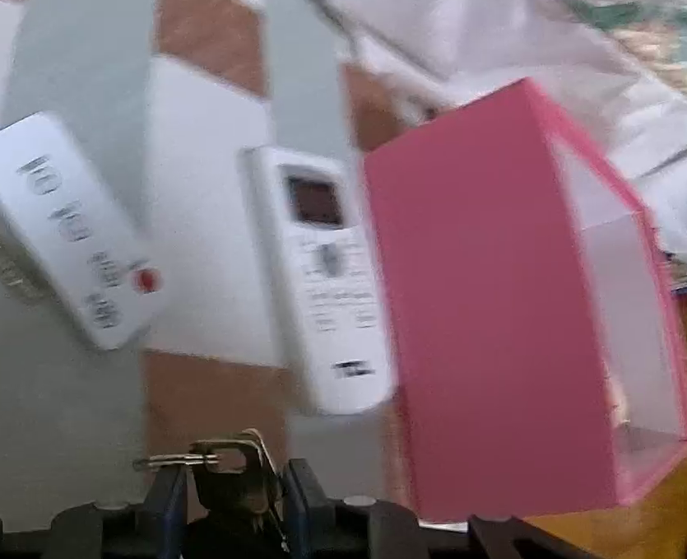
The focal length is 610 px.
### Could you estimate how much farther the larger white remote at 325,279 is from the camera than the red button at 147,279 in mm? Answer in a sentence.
Taking the red button at 147,279 as the reference, the larger white remote at 325,279 is farther away by 60 mm.

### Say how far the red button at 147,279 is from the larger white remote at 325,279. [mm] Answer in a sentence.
The segment joining the red button at 147,279 and the larger white remote at 325,279 has a length of 86 mm.

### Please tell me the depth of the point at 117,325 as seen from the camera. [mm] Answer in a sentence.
In camera coordinates, the point at 117,325 has a depth of 197 mm.

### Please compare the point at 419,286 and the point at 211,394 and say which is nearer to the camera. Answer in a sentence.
Looking at the point at 419,286 and the point at 211,394, what sits nearer the lens is the point at 211,394.

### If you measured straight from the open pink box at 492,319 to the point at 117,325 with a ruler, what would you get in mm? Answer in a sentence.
The actual distance between the open pink box at 492,319 and the point at 117,325 is close to 170 mm.

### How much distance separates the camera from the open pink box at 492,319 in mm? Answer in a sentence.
Judging by eye, the open pink box at 492,319 is 283 mm from the camera.

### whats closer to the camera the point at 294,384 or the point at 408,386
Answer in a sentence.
Between the point at 294,384 and the point at 408,386, the one more in the foreground is the point at 294,384.

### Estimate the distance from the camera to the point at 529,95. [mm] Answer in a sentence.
The point at 529,95 sits 281 mm from the camera.

